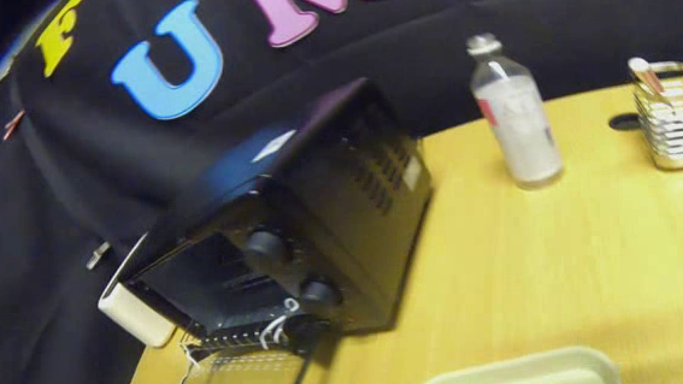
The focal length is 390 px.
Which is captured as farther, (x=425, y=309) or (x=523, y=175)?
(x=523, y=175)

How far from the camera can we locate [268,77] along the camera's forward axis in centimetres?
83.6

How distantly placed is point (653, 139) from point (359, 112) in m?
0.296

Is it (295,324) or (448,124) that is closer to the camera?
(295,324)

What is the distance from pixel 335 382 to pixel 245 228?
0.620 ft

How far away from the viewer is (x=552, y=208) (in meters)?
0.356

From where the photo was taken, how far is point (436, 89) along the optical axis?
75.8 cm

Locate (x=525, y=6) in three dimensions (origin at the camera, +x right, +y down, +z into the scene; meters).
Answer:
(0.277, -0.422, 0.610)

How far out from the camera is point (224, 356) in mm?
502

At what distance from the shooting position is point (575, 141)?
0.440 metres

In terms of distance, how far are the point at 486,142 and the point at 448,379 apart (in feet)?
1.406

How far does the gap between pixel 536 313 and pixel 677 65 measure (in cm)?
35.6

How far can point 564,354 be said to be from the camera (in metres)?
0.206

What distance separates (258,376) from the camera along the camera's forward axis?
0.419 meters

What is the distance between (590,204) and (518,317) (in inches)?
6.17

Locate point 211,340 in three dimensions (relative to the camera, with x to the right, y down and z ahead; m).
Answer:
(-0.176, 0.189, 0.448)

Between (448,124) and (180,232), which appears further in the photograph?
(448,124)

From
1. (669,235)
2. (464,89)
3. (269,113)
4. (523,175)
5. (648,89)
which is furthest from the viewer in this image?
(269,113)

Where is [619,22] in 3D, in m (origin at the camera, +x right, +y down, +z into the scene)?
(0.450, -0.422, 0.559)

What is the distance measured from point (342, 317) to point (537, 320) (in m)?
0.175

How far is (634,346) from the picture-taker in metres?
0.186

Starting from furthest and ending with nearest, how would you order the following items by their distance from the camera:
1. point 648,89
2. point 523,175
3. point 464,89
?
point 464,89 → point 523,175 → point 648,89

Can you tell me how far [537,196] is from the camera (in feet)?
1.271
